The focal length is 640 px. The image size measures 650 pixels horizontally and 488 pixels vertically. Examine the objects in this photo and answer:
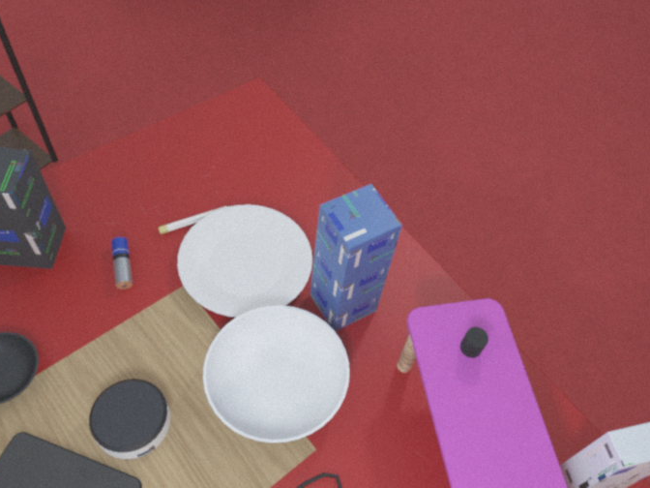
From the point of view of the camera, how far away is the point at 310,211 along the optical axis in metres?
0.951

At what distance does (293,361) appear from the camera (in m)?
0.815

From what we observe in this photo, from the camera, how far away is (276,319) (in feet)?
2.684

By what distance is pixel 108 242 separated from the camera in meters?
0.897

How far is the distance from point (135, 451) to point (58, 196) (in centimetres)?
40.3

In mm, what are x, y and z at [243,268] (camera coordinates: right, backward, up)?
(-111, -884, -34)

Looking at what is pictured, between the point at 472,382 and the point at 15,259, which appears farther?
the point at 15,259

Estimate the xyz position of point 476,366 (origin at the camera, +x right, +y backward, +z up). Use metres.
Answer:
(0.170, -0.716, -0.138)

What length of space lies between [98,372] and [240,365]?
0.558 feet

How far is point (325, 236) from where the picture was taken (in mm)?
729

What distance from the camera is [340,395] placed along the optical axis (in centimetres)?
75.7

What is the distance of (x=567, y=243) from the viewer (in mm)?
1966

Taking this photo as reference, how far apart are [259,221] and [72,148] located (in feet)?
4.350

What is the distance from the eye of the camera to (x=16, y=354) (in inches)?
31.30

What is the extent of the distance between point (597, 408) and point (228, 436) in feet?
4.122

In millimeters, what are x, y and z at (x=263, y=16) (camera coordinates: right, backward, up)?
(-231, -2443, 857)

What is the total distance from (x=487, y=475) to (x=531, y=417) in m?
0.085

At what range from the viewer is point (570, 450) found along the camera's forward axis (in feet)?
2.559

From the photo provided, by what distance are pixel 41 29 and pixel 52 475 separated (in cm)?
200.3
